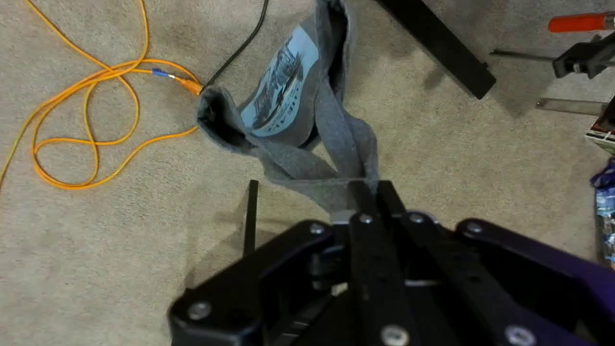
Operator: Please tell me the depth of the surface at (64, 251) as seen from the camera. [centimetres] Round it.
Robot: about 112 cm
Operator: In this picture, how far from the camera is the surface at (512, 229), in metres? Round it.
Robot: about 1.39 m
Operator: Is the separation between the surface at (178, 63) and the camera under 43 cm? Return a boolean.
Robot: false
